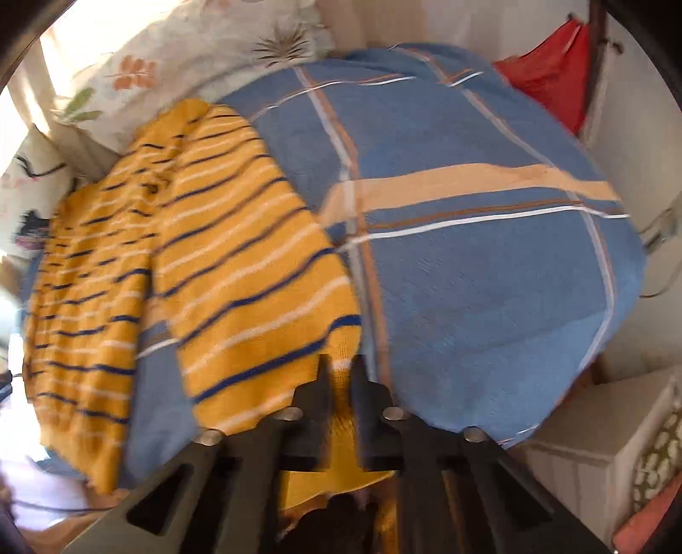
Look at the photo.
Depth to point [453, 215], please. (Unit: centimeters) Around 16.1 centimeters.
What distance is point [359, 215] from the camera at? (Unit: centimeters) Roughly 17.4 centimeters.
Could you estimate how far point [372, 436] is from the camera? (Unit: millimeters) The camera is 73 millimeters from point [372, 436].
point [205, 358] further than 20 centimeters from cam No
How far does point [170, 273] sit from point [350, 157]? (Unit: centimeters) I get 17.2 centimeters.
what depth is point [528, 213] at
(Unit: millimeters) Its depth is about 151 millimeters.
